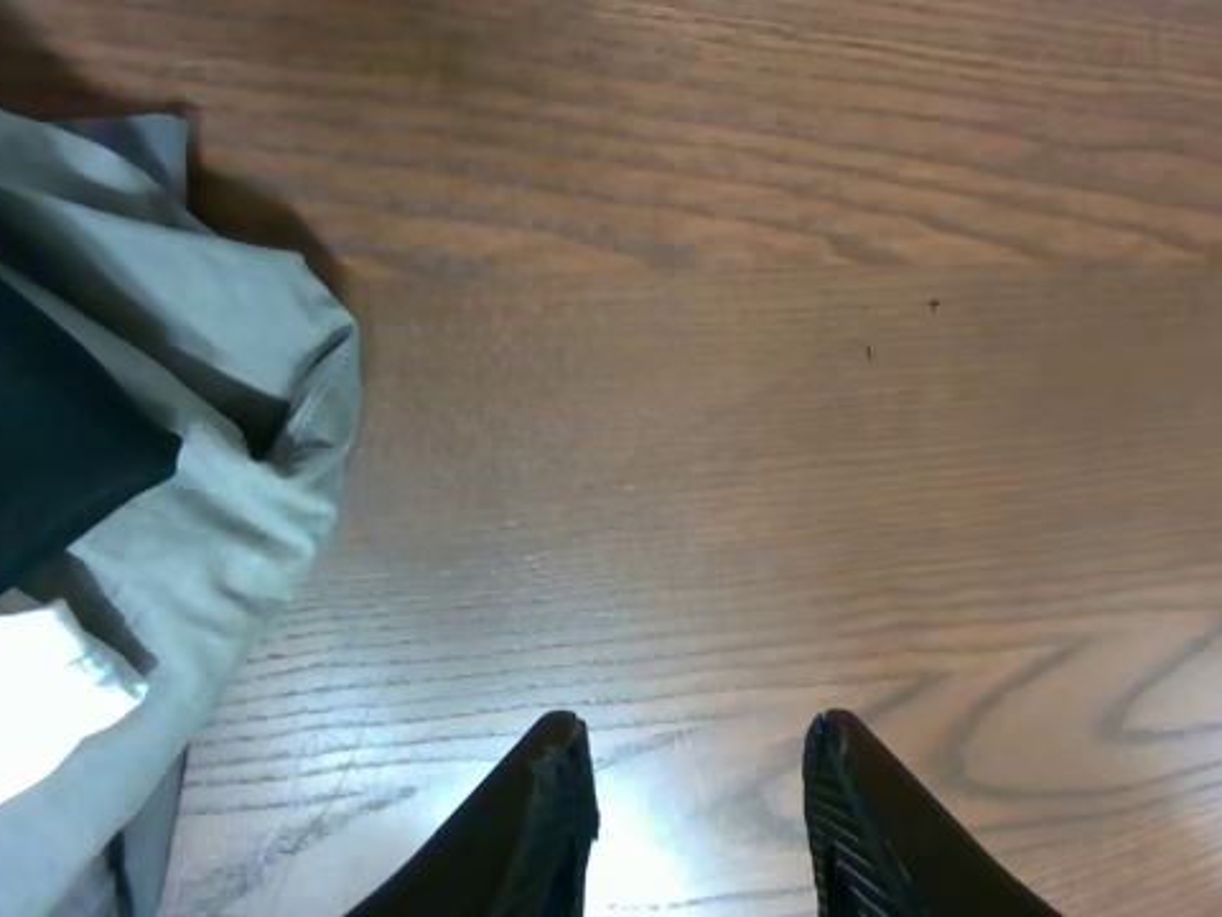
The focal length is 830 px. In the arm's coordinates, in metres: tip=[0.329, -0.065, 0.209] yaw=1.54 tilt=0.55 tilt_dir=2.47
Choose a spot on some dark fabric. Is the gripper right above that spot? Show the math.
Dark fabric: at (24, 447)
Going straight down, the gripper lands at: (489, 535)
Error right in the image ≈ -0.106 m
Error up in the image ≈ 0.033 m
Image right, in the arm's axes = (cos(yaw), sin(yaw)) = (cos(1.54), sin(1.54)) = (0.031, 1.000)
Image up, in the arm's axes = (-sin(yaw), cos(yaw)) = (-1.000, 0.031)
Move = error right × image right + error up × image up = -0.106 × (0.031, 1.000) + 0.033 × (-1.000, 0.031) = (-0.036, -0.105) m
New position = tip + move = (0.329, -0.065) + (-0.036, -0.105) = (0.293, -0.170) m
Length of the move = √((-0.036)² + (-0.105)²) = 0.111 m
Lined up (within 0.02 m)? 0.111 ≥ 0.02, so no
